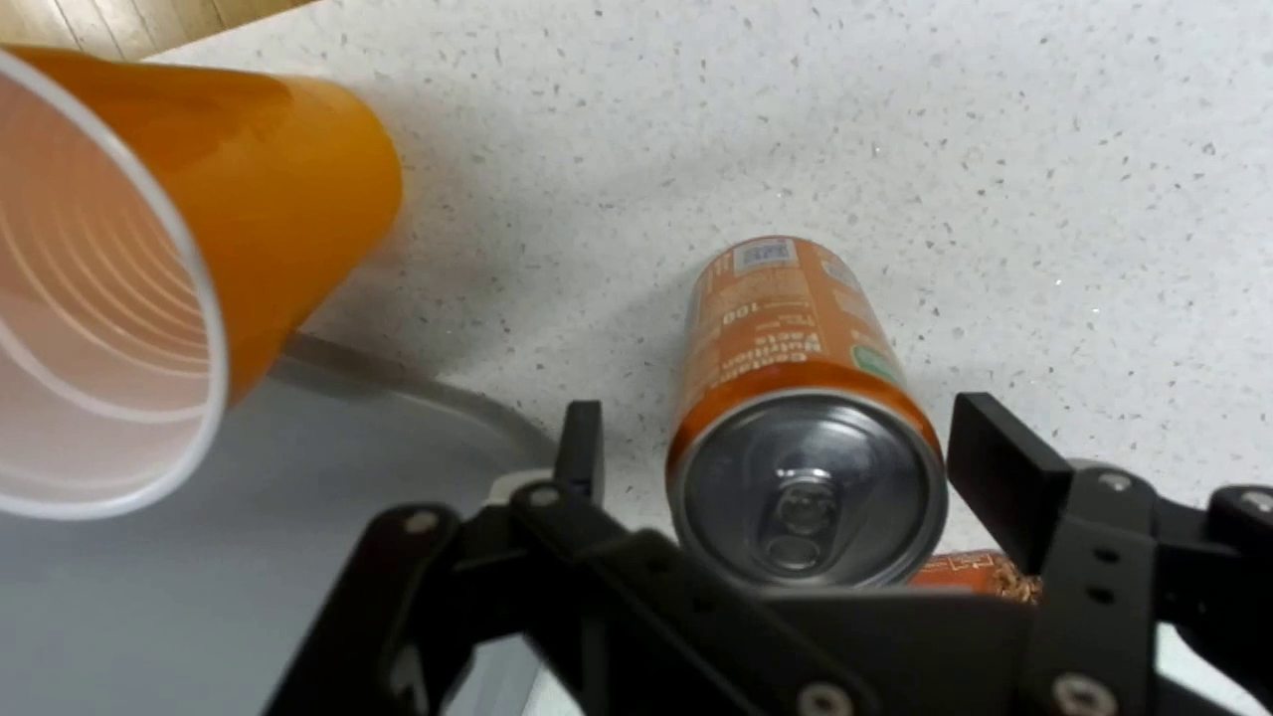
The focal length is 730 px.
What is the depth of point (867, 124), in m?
0.21
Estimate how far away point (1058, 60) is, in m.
0.20
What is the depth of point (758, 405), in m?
0.14
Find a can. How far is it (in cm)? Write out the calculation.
Position in the image: (807, 475)
Edges: (676, 412), (920, 409)
Size in the image = sqrt((920 - 676)^2 + (412 - 409)^2) = 244 px
Physical size ≈ 4.7 cm
Distance from the camera = focal length * physical size / size in the image = 730 * 4.7 / 244 = 14.1 cm
